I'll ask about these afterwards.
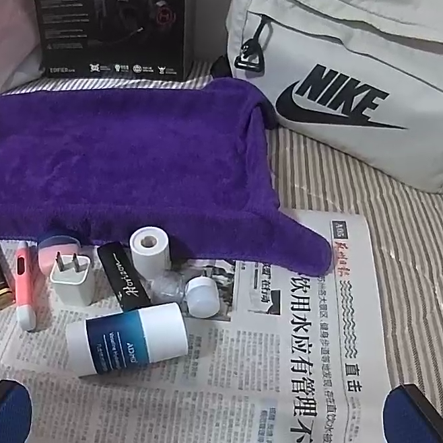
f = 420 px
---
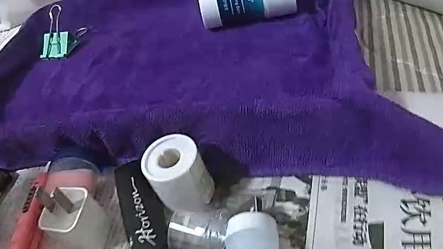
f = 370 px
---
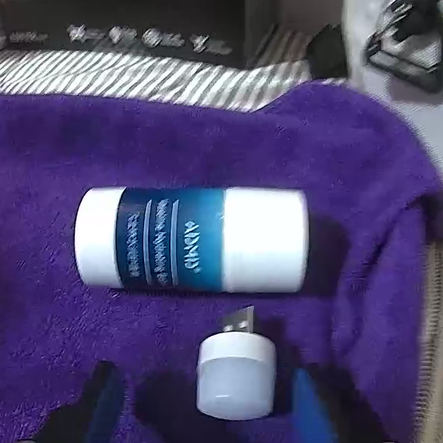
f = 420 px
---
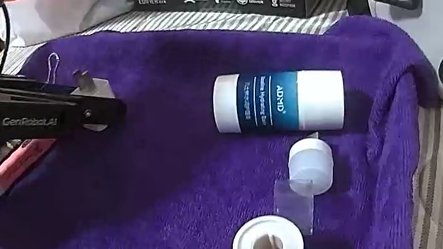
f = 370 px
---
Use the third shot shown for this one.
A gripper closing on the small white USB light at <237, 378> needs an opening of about 24 mm.
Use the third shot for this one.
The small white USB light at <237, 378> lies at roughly 115 mm from the camera.
